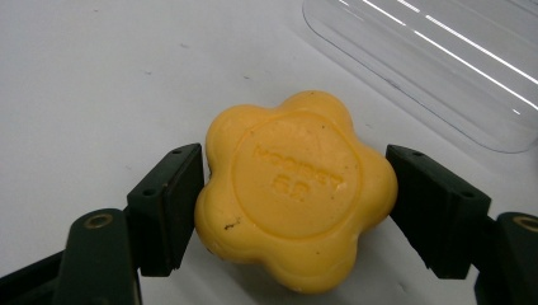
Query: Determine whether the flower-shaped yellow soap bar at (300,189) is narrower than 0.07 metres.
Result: yes
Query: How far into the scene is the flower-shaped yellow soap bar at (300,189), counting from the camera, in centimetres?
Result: 7.8
